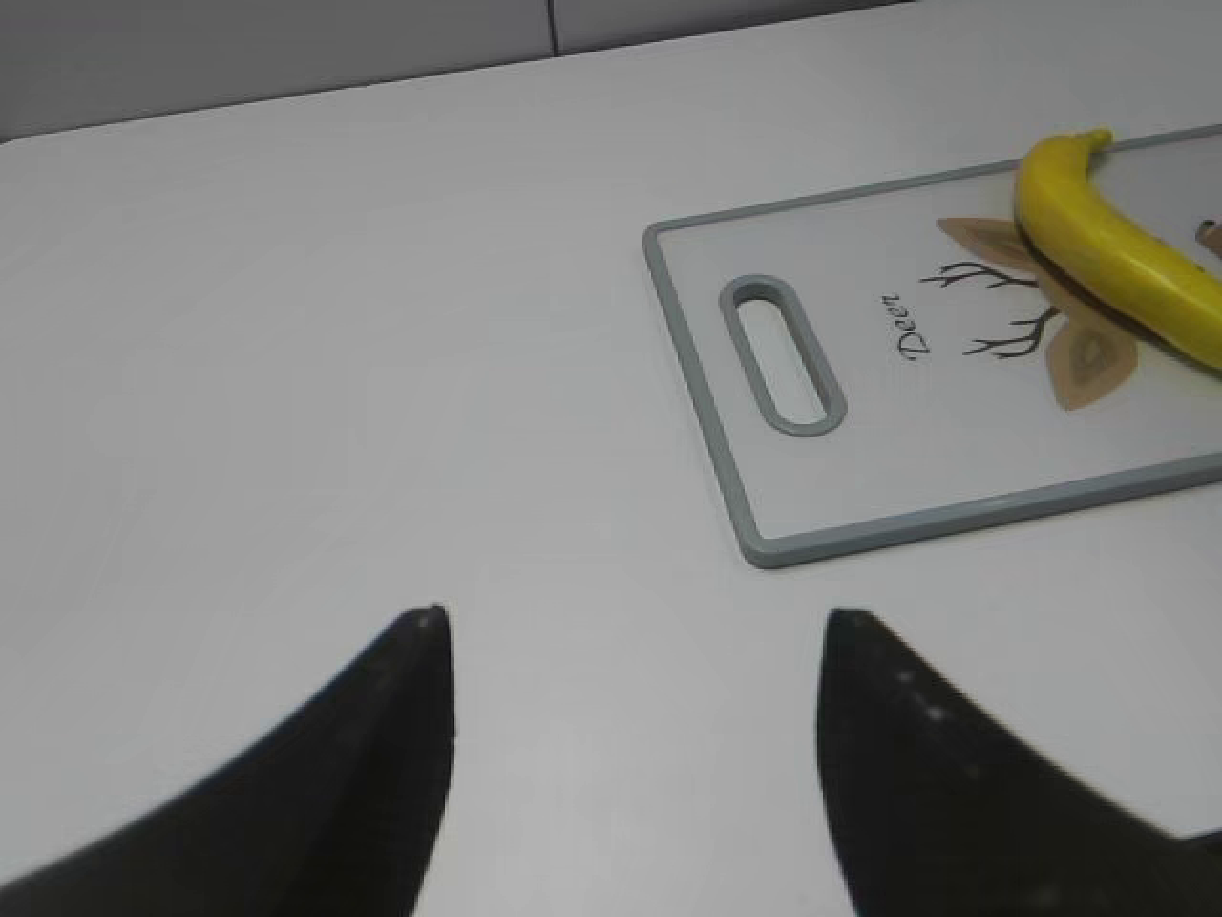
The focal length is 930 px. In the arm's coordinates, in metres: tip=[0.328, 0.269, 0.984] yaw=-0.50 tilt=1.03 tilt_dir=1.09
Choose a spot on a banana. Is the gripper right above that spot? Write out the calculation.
Banana: pixel (1131, 268)
Going straight down, the gripper lands: below the picture
Offset right in the picture ≈ 0.230 m
Offset up in the picture ≈ 0.288 m
Picture right, in the arm's axes = (cos(yaw), sin(yaw)) = (cos(-0.50), sin(-0.50)) = (0.878, -0.479)
Picture up, in the arm's axes = (-sin(yaw), cos(yaw)) = (0.479, 0.878)
Move = offset right × picture right + offset up × picture up = 0.230 × (0.878, -0.479) + 0.288 × (0.479, 0.878) = (0.340, 0.143) m
Goal = tip + move = (0.328, 0.269) + (0.340, 0.143) = (0.668, 0.412) m
Length of the move = √(0.340² + 0.143²) = 0.369 m
Lined up (within 0.02 m)? 0.369 ≥ 0.02, so no
